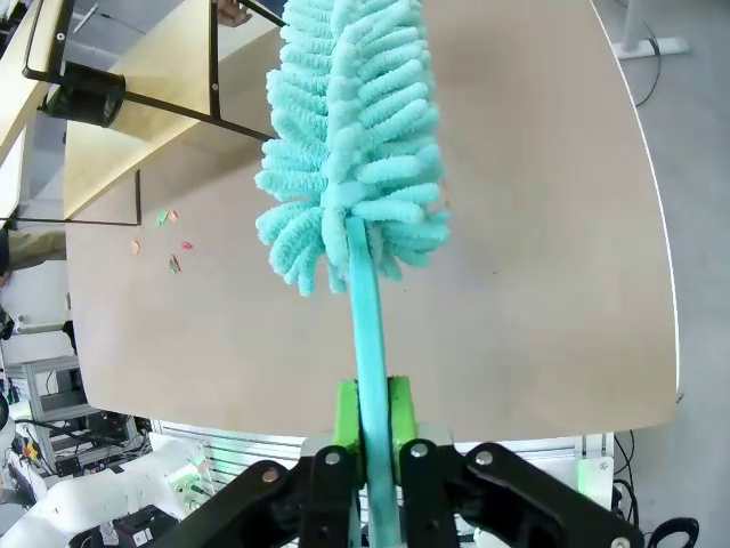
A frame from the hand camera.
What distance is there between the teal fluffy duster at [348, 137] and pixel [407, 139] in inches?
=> 0.9
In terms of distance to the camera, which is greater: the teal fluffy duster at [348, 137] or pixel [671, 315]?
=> pixel [671, 315]
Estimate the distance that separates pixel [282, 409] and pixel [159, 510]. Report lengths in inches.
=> 79.0
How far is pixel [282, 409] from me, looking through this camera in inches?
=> 21.5
